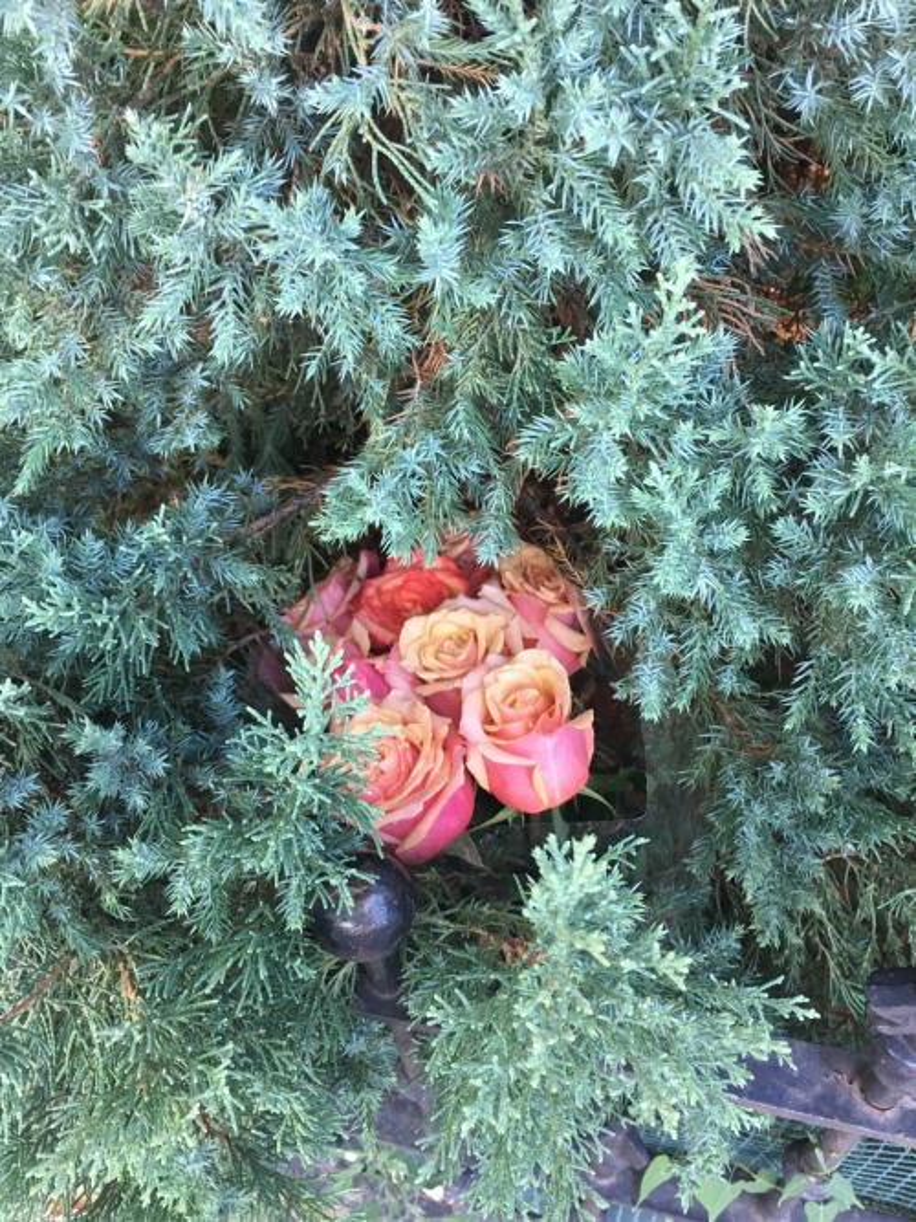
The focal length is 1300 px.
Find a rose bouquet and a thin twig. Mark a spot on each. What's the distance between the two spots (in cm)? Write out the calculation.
Rose bouquet: pixel (453, 684), depth: about 64.4 cm
Thin twig: pixel (279, 515), depth: about 66.4 cm
Offset in the image plane: about 12.3 cm
Depth offset = 66.4 - 64.4 = 2.0 cm
Straight-line distance = sqrt(offset in the image plane^2 + depth offset^2) = sqrt(12.3^2 + 2.0^2) = 12.5 cm
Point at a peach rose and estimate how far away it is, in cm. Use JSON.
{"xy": [416, 777], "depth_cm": 61.4}
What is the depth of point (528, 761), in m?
0.62
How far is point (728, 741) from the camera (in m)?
0.64
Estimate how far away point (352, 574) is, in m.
0.71
